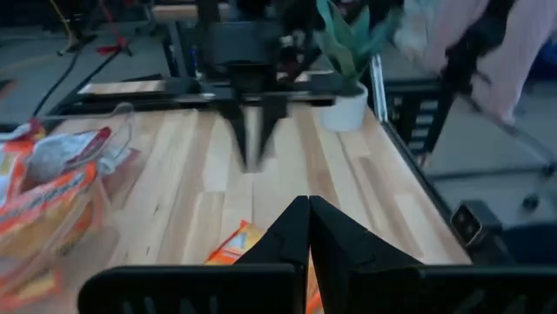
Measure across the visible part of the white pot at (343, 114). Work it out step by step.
Physical size: about 10.4 cm
Edge pixels: (324, 127), (366, 99)
Size in pixels = sqrt((366 - 324)^2 + (127 - 99)^2) = 50 px
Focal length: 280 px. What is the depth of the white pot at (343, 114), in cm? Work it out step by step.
Distance = focal length * physical size / size in pixels = 280 * 10.4 / 50 = 58.2 cm
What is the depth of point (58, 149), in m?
0.425
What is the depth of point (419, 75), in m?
0.803
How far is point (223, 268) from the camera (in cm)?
3.5
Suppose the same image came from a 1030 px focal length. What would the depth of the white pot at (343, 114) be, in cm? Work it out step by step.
Distance = focal length * physical size / size in pixels = 1030 * 10.4 / 50 = 214.2 cm
